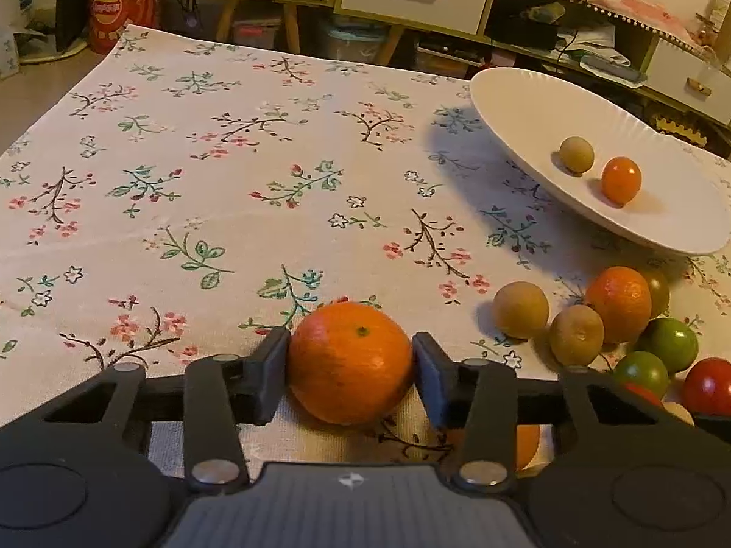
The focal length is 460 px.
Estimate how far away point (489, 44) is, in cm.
107.5
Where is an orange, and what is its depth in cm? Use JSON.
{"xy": [349, 358], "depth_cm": 12.5}
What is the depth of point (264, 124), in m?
0.27
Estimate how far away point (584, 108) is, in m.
0.33
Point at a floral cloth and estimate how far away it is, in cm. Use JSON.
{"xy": [203, 194], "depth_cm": 21.8}
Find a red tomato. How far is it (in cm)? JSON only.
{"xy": [714, 389], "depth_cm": 14.6}
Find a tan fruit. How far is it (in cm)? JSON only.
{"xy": [575, 329], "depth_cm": 17.1}
